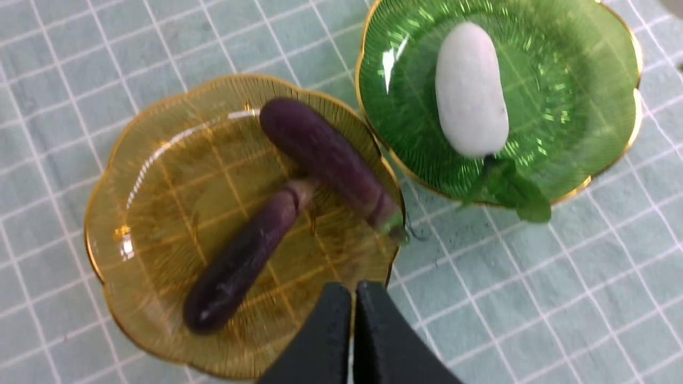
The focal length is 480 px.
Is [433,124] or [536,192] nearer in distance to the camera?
[536,192]

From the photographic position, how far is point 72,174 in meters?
0.42

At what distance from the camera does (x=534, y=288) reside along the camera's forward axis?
0.42m

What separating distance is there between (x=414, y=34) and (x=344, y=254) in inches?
8.30

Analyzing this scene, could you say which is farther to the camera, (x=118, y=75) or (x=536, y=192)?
(x=118, y=75)

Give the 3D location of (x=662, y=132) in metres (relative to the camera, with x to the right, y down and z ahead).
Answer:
(0.297, -0.062, 0.451)

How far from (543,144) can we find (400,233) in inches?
6.77

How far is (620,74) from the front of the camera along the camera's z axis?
42.9 centimetres

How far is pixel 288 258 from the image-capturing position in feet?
1.36

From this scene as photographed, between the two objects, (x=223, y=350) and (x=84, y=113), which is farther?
(x=84, y=113)

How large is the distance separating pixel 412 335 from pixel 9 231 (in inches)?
17.23

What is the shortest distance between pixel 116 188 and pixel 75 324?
11.8 cm

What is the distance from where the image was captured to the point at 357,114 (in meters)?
0.44

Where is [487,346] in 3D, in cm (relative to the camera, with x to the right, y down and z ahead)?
(12.0, 12.5, 40.4)

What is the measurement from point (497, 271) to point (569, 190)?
0.09 meters

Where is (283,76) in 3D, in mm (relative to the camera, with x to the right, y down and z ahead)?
(-56, -114, 450)

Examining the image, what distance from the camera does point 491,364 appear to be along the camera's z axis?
1.317 ft

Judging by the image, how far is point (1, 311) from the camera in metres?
0.40

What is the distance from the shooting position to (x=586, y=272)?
421 millimetres

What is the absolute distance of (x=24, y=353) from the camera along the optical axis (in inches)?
15.39

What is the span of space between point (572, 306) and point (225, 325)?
11.43 inches
